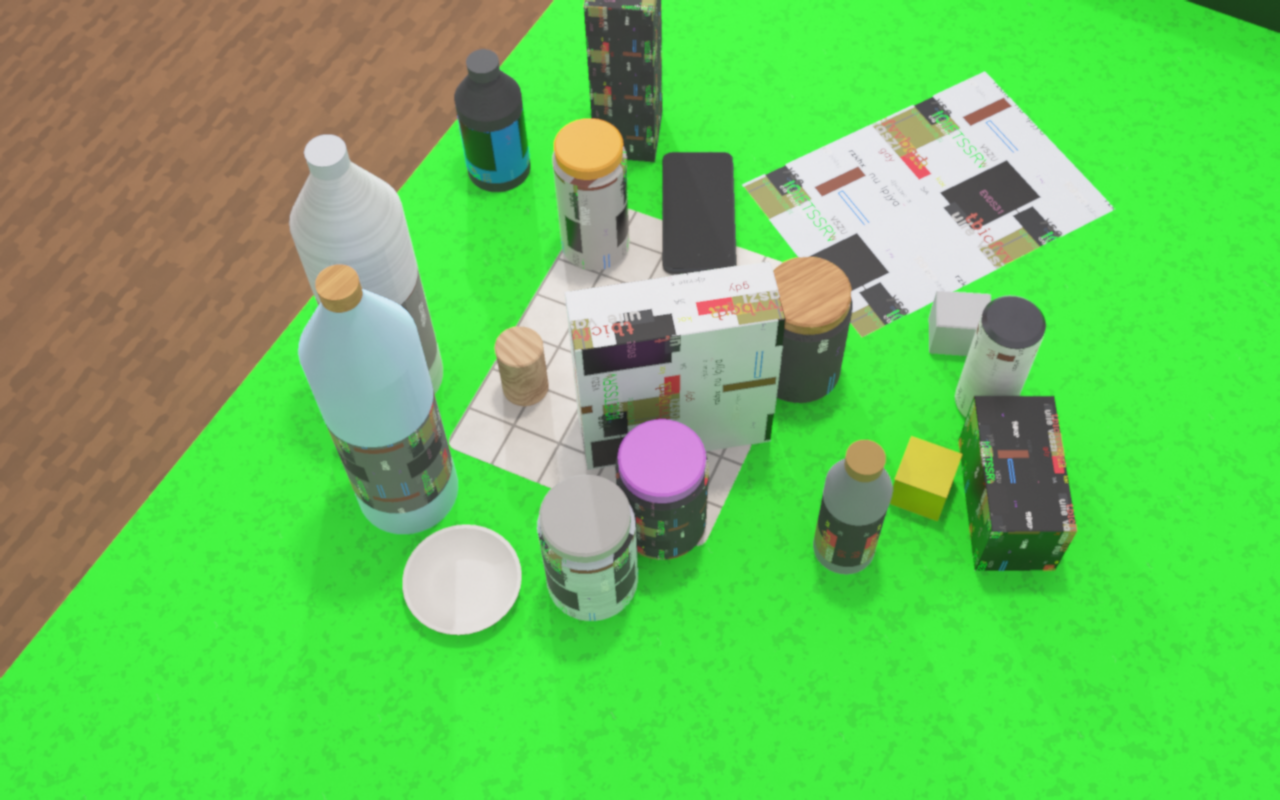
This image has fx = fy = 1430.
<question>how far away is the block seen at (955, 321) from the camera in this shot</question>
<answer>128cm.</answer>
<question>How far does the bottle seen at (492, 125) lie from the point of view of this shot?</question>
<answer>134cm.</answer>
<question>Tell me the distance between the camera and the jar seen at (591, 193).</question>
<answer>126cm.</answer>
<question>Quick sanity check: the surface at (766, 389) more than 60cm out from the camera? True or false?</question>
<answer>True.</answer>
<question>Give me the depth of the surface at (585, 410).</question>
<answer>117cm.</answer>
